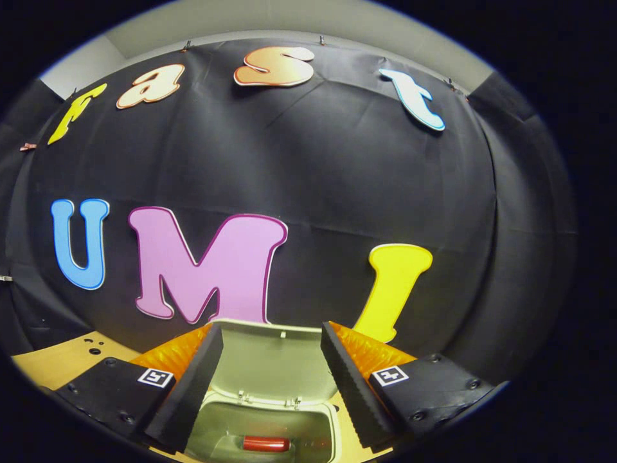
| distance from camera to point (99, 291) | 0.331 m |
| point (392, 257) observed depth | 0.400 m |
| distance camera to point (130, 342) | 0.383 m |
| point (353, 171) distance from viewpoint | 0.380 m |
